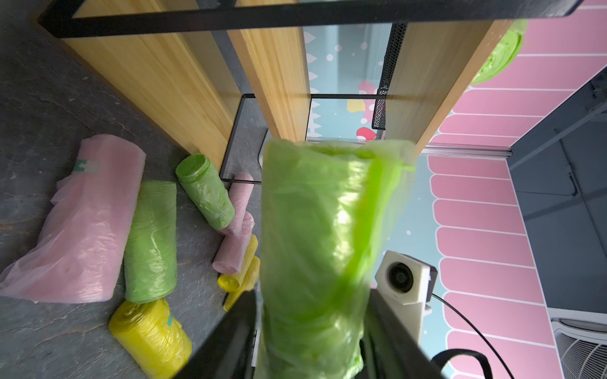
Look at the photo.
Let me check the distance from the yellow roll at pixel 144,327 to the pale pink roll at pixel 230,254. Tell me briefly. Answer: ~20 centimeters
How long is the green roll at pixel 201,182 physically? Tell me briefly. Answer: About 13 centimeters.
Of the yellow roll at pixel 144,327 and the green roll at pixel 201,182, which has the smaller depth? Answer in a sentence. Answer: The yellow roll is closest.
